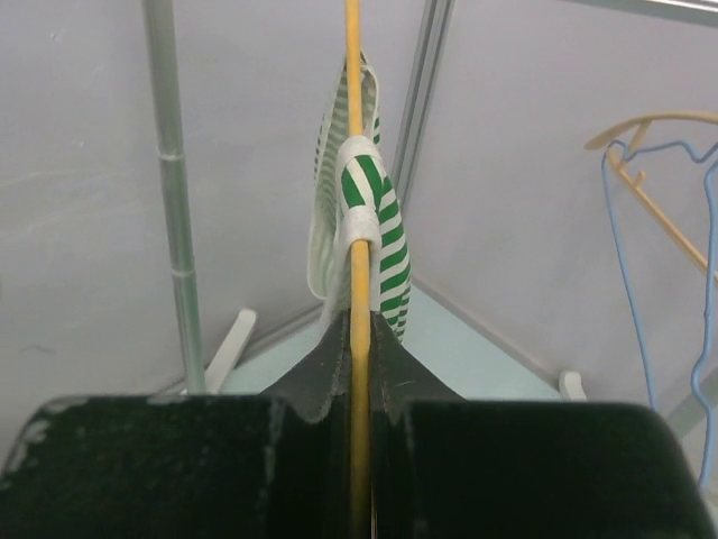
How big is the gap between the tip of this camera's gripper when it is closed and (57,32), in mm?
399

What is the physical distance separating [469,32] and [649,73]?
9.83 inches

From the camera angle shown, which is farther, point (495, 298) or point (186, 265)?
point (495, 298)

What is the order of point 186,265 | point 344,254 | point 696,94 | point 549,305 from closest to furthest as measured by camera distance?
point 344,254 < point 186,265 < point 696,94 < point 549,305

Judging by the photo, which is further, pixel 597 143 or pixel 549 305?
pixel 549 305

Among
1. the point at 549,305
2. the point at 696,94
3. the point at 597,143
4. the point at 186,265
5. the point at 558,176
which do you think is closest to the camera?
the point at 186,265

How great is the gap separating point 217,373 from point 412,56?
1.846ft

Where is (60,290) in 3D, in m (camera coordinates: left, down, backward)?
(0.342, 0.020, -0.488)

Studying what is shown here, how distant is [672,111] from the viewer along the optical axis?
1.629ft

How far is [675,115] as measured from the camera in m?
0.495

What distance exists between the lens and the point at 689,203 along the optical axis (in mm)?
519

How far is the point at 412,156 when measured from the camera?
783mm

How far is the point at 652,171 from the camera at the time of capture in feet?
1.751

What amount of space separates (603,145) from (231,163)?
1.568 ft

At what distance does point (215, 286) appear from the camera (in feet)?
2.144

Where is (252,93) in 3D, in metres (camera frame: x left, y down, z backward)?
(0.133, -0.214, -0.524)

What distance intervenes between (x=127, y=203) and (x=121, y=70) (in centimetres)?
14.2

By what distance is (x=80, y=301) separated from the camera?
0.511 metres

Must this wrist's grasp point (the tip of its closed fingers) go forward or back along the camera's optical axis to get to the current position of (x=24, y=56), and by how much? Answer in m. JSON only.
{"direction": "forward", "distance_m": 0.208}

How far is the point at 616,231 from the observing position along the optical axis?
58.2cm

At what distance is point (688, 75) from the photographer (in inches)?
18.72

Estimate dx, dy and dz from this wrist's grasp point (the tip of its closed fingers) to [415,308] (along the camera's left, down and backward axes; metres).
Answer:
(-0.099, 0.051, -0.680)

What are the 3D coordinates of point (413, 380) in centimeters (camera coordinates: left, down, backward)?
(-1.0, 2.2, -8.8)

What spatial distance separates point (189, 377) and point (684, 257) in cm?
63.6

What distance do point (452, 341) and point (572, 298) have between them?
21.1cm

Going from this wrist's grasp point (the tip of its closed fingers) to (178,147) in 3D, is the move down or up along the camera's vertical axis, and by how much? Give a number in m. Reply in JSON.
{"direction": "up", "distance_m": 0.119}

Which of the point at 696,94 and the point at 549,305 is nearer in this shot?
the point at 696,94
